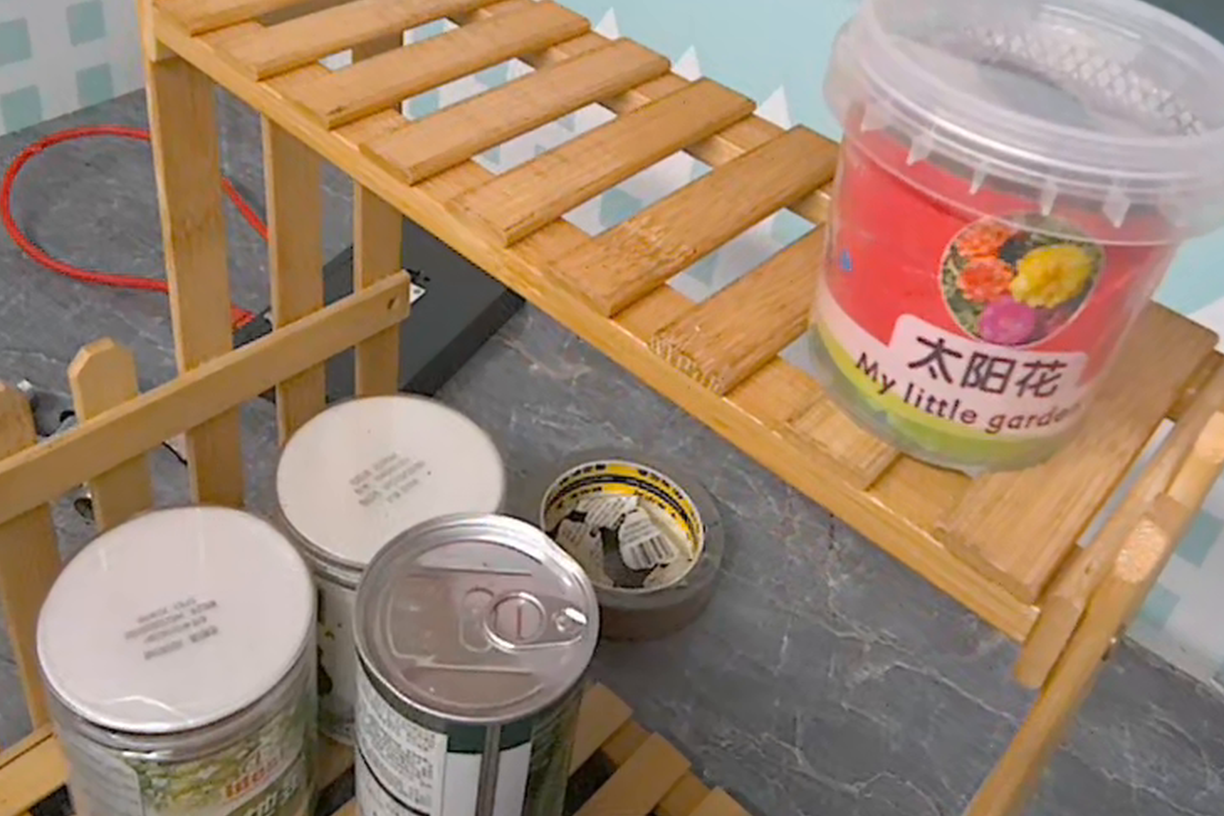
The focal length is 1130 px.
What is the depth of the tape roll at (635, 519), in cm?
59.4
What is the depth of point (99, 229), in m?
0.72
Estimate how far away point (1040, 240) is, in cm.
17.9
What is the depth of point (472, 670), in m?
0.34
